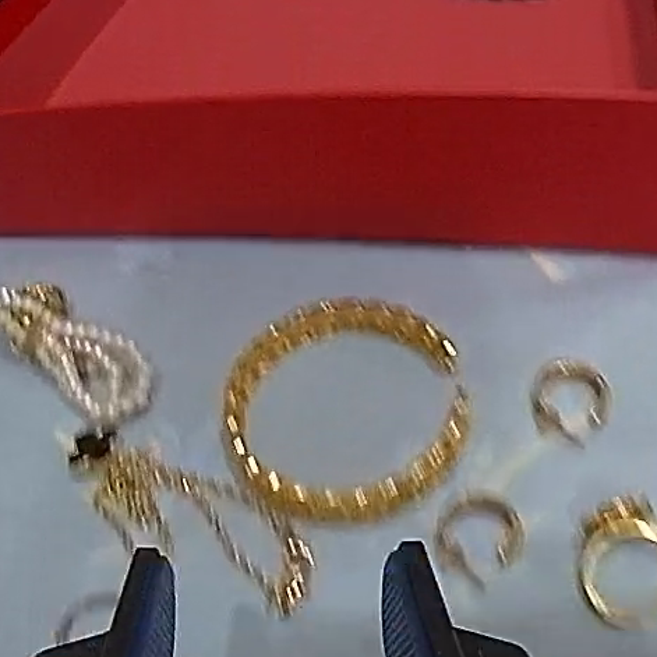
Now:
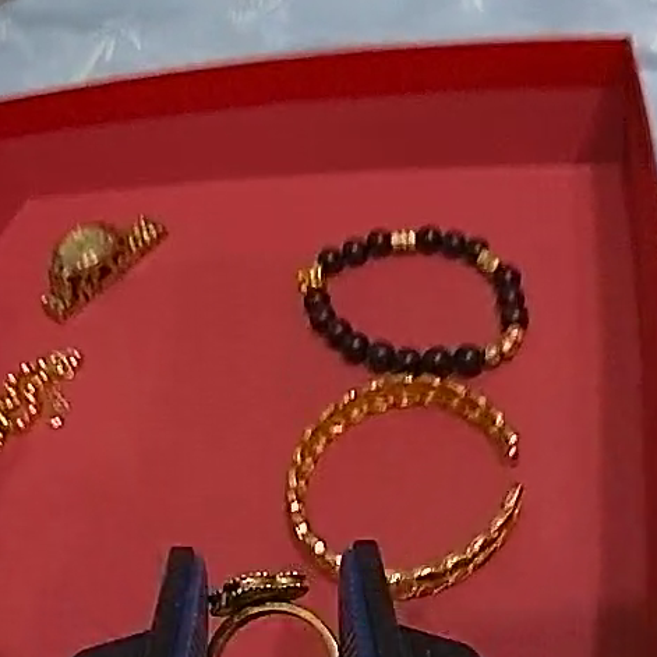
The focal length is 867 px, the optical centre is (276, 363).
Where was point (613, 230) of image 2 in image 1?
out of view
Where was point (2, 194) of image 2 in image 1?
out of view
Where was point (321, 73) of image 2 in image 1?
out of view
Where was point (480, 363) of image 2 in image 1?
out of view
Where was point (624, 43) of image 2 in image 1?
out of view
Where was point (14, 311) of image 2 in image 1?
out of view
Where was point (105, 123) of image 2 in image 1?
out of view
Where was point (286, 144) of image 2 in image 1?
out of view
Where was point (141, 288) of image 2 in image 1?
out of view
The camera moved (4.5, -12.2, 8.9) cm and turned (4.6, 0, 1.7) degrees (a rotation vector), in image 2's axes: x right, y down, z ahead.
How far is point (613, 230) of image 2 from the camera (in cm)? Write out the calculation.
In image 1: out of view, so can't triangulate
Depth by eye ≈ 24.6 cm
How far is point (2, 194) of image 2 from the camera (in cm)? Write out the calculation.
In image 1: out of view, so can't triangulate
Depth by eye ≈ 32.9 cm
